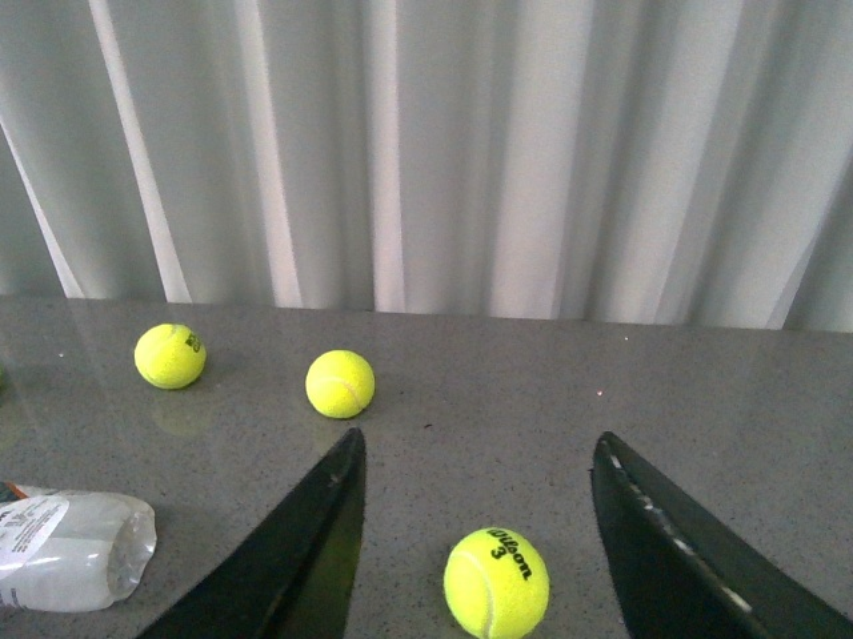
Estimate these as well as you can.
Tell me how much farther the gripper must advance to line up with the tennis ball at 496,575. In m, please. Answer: Approx. 0.125 metres
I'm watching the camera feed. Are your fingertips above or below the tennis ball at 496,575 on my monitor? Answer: Above
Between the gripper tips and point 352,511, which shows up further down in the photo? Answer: Point 352,511
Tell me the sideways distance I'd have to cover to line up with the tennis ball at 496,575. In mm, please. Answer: Right 34 millimetres
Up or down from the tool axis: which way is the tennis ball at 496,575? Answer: Down
